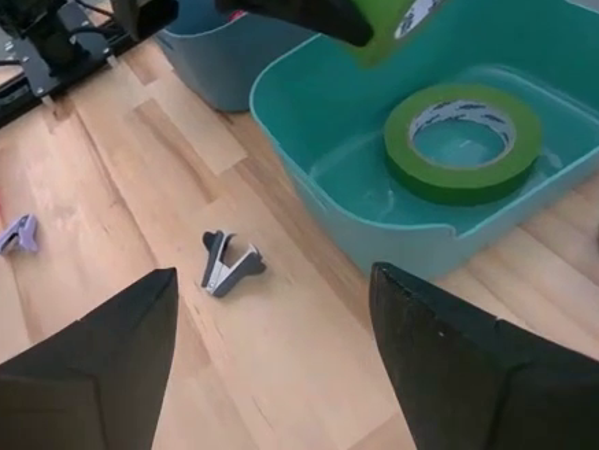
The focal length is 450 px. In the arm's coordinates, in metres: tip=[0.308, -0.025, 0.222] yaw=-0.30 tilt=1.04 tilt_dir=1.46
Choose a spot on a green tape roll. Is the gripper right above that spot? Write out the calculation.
Green tape roll: pixel (479, 104)
Going straight down, the gripper lands at: (360, 443)
Error right in the picture ~ 0.144 m
Error up in the picture ~ 0.254 m
Picture right, in the arm's axes = (cos(yaw), sin(yaw)) = (cos(-0.30), sin(-0.30)) = (0.955, -0.296)
Picture up, in the arm's axes = (-sin(yaw), cos(yaw)) = (0.296, 0.955)
Move = error right * picture right + error up * picture up = 0.144 * (0.955, -0.296) + 0.254 * (0.296, 0.955) = (0.213, 0.200) m
Goal = tip + move = (0.308, -0.025) + (0.213, 0.200) = (0.521, 0.175) m
Length of the move = sqrt(0.213**2 + 0.200**2) = 0.292 m
Lined up (within 0.02 m)? 0.292 >= 0.02, so no
